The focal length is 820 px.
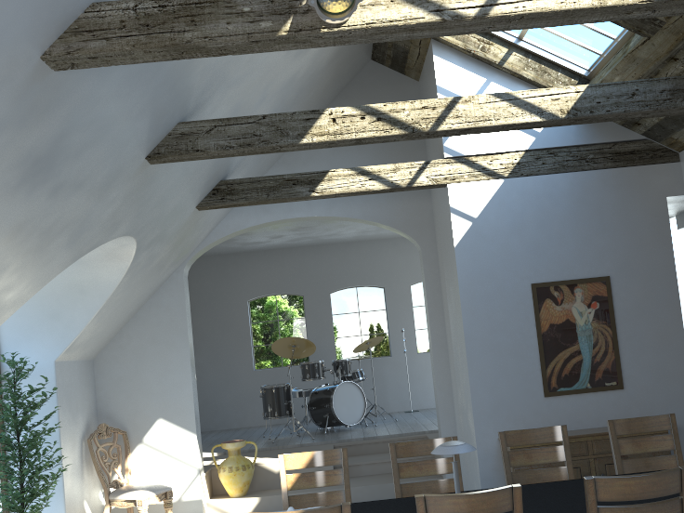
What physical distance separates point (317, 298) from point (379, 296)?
107cm

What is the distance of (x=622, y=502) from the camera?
4.16 meters

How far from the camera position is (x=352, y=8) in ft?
11.5

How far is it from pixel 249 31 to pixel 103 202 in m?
2.36

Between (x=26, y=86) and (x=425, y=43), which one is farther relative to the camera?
(x=425, y=43)

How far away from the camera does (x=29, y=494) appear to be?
6.86 metres

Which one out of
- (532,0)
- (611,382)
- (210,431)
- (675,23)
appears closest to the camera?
(532,0)

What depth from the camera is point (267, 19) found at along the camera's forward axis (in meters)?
3.76

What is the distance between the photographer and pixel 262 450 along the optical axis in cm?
1042

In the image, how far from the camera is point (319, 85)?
26.7 ft

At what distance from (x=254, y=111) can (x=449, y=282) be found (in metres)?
2.63

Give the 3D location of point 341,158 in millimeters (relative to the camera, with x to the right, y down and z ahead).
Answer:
(-4, -1066, 9007)

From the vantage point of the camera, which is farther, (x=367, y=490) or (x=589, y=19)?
(x=367, y=490)

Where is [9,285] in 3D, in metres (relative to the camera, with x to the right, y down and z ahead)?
(-2.16, 0.19, 5.40)

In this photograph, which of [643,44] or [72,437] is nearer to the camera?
[643,44]

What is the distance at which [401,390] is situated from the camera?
45.4ft

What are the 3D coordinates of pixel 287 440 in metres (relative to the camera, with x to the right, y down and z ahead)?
(-0.73, 2.46, 10.96)

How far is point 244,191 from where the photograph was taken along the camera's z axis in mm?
7694

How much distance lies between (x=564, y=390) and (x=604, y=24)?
126 inches

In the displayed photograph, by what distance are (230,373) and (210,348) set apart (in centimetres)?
54

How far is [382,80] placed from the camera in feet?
29.9

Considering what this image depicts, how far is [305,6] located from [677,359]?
17.7ft

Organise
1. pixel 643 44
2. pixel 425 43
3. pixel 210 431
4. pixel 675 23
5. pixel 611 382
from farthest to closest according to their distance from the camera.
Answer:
pixel 210 431
pixel 425 43
pixel 611 382
pixel 643 44
pixel 675 23
